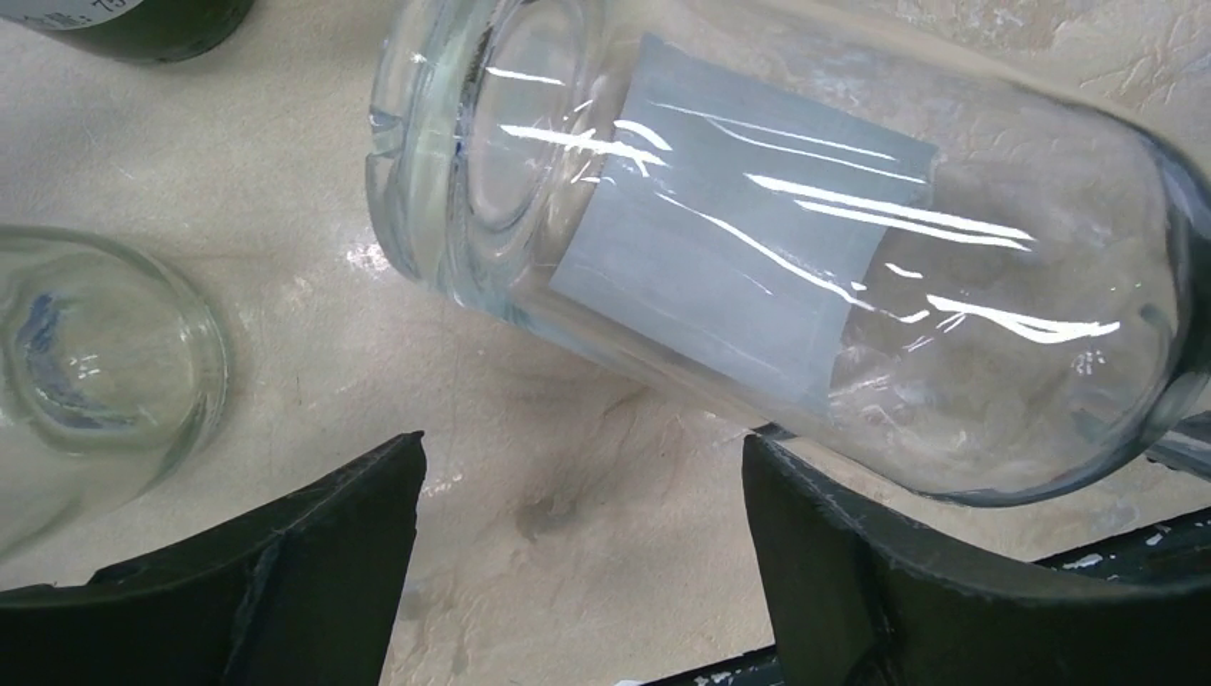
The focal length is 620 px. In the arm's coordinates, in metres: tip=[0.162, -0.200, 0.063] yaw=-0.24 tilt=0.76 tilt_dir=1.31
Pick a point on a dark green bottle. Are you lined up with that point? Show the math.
Dark green bottle: at (119, 35)
Spot straight below the gripper: (585, 407)
Error right in the picture ≈ -0.121 m
Error up in the picture ≈ 0.103 m
Picture right, in the arm's axes = (cos(yaw), sin(yaw)) = (cos(-0.24), sin(-0.24)) = (0.971, -0.238)
Picture up, in the arm's axes = (-sin(yaw), cos(yaw)) = (0.238, 0.971)
Move = error right · picture right + error up · picture up = -0.121 · (0.971, -0.238) + 0.103 · (0.238, 0.971) = (-0.093, 0.129) m
Target = tip + move = (0.162, -0.200) + (-0.093, 0.129) = (0.069, -0.071) m
Length of the move = √((-0.093)² + 0.129²) = 0.159 m
Lined up (within 0.02 m)? 0.159 ≥ 0.02, so no
